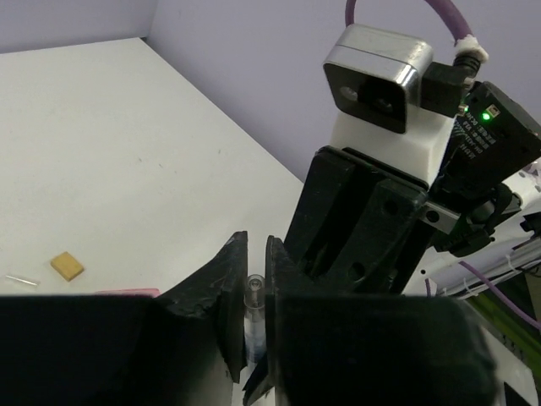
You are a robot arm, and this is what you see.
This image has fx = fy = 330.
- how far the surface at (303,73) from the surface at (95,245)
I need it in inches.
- 21.2 inches
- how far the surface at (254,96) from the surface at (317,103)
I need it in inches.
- 6.4 inches
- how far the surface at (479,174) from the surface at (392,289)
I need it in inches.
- 3.6 inches
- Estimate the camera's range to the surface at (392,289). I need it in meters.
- 0.192 meters
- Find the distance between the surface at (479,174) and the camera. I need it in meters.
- 0.206 meters
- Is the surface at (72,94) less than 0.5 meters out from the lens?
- no
